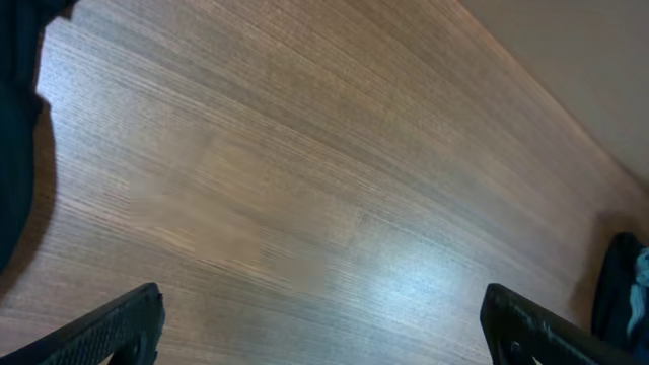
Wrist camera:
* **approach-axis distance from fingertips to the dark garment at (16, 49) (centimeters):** 15.7
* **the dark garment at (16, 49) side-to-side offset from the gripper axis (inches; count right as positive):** -7.9
